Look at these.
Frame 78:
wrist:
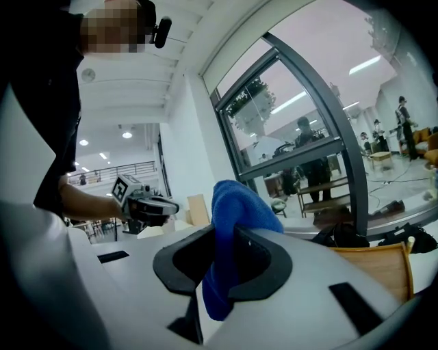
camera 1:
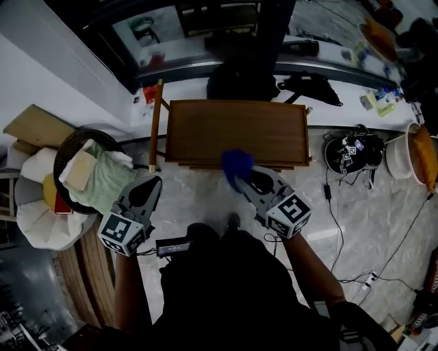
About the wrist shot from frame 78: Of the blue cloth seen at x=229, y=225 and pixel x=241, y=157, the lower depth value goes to the blue cloth seen at x=229, y=225.
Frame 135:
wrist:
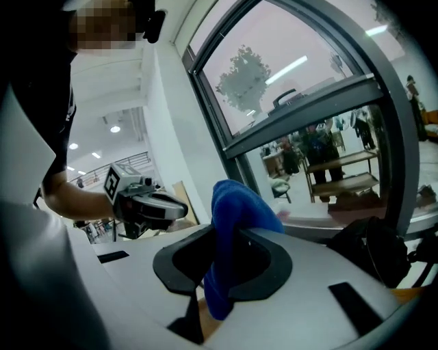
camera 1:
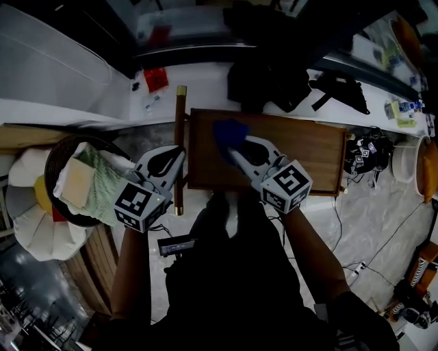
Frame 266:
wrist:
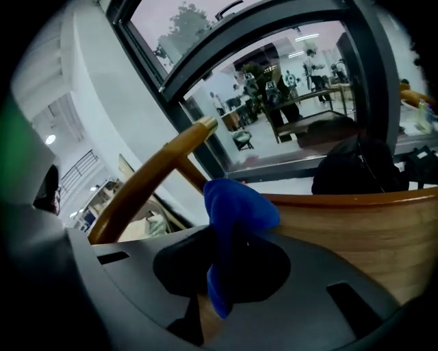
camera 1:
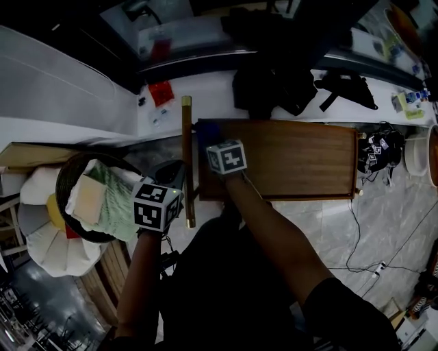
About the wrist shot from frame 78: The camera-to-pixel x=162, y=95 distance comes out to 152.8 centimetres.
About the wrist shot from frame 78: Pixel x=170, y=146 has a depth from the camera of 196.2 centimetres.
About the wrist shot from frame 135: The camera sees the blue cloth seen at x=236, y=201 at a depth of 9.7 centimetres.
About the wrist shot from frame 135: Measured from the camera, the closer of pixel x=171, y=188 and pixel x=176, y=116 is pixel x=176, y=116.
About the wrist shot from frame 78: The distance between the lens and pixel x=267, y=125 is 77.3 centimetres.
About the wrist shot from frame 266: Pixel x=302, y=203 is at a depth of 10.6 centimetres.
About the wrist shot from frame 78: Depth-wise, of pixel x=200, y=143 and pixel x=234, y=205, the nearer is pixel x=234, y=205.
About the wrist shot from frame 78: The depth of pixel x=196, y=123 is 98.3 centimetres.
